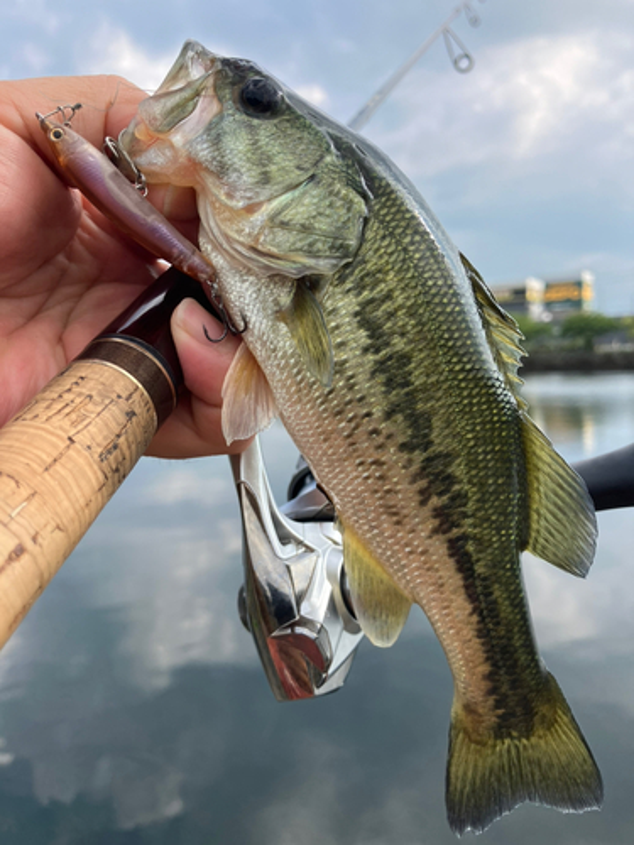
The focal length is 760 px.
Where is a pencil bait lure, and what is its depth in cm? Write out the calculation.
Location: (119, 196)
Edge pixels: (36, 114), (210, 284)
Size in the image = sqrt((210 - 36)**2 + (284 - 114)**2) = 243 px
Actual size ~ 7.6 cm
Distance = focal length * actual size / size in the image = 760 * 7.6 / 243 = 23.8 cm
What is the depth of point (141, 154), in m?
0.246
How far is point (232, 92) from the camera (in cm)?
25.3
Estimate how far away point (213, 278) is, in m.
0.250
